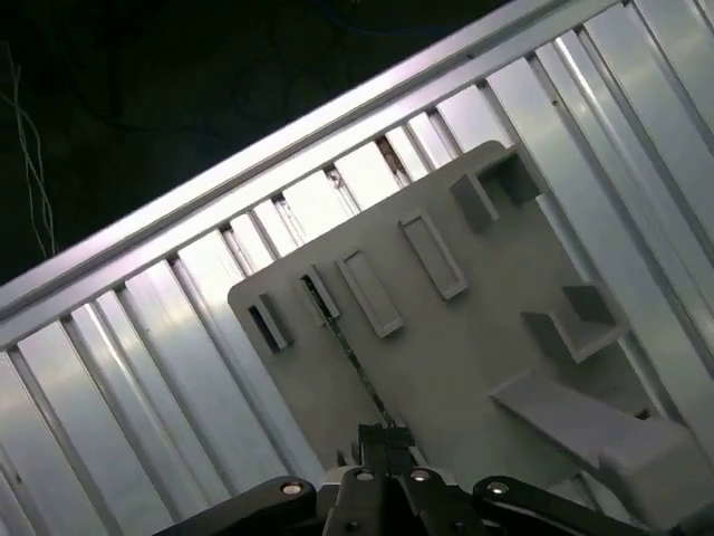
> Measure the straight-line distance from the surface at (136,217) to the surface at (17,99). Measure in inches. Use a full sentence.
The direct distance between the surface at (136,217) and the surface at (17,99) works out to 45.3 inches.
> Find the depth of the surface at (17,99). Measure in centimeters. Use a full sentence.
In this image, the depth of the surface at (17,99) is roughly 110.2 centimeters.
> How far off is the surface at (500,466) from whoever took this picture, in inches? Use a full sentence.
The surface at (500,466) has a depth from the camera of 11.3 inches.
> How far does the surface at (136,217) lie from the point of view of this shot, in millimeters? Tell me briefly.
The depth of the surface at (136,217) is 290 millimeters.
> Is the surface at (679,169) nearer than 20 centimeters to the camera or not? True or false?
False
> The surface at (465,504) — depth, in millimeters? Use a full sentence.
The camera sees the surface at (465,504) at a depth of 101 millimeters.
